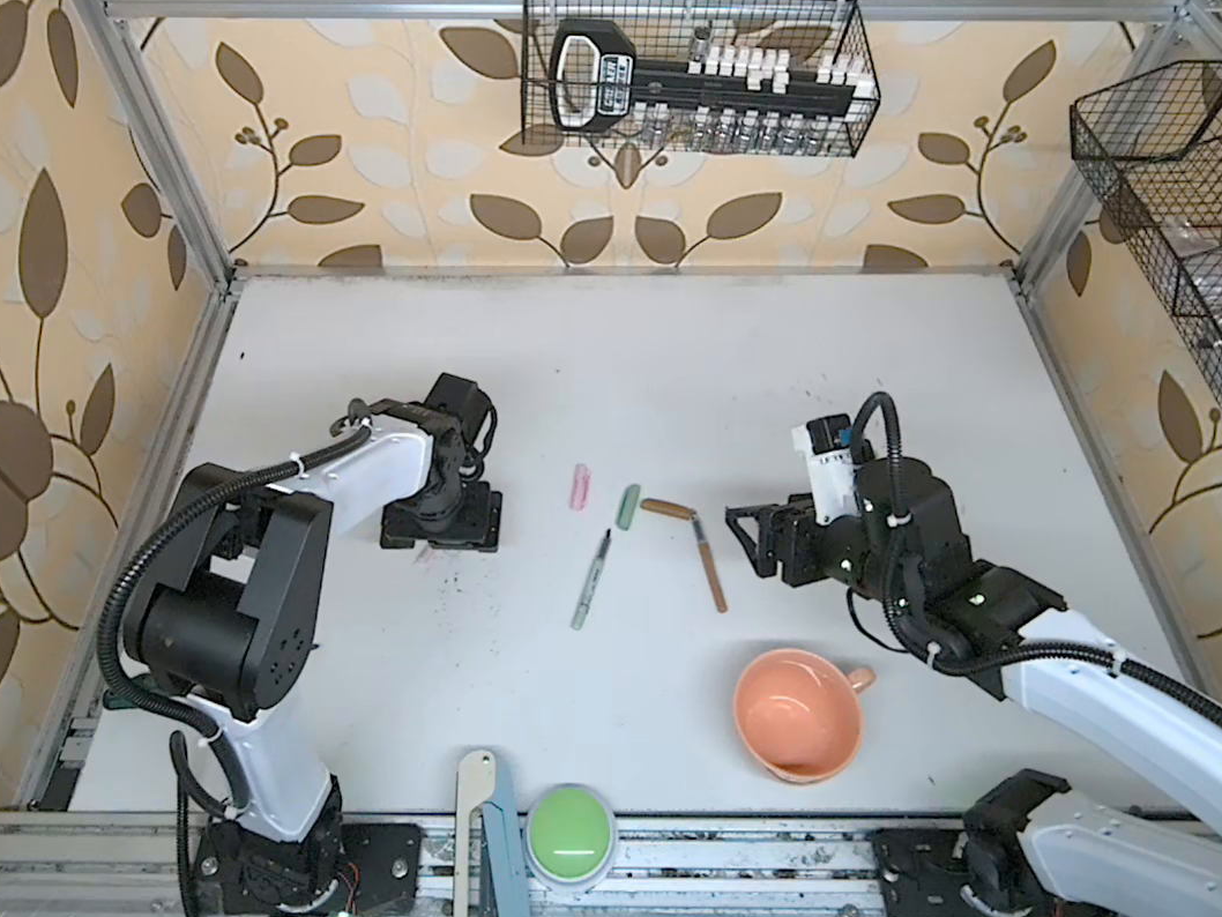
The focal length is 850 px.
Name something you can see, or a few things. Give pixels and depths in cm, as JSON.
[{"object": "peach ceramic mug", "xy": [796, 713], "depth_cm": 83.5}]
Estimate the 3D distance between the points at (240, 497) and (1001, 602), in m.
0.521
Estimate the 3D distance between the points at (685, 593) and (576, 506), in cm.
15.7
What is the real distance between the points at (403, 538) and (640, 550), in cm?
26.6
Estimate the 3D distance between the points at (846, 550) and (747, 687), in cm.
18.5
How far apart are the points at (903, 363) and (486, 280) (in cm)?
57.5
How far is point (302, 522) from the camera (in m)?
0.498
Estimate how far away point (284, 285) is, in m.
1.223
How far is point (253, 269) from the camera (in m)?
1.265
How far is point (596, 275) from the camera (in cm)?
126.5
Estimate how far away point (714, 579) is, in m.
0.926
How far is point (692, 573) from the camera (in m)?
0.935
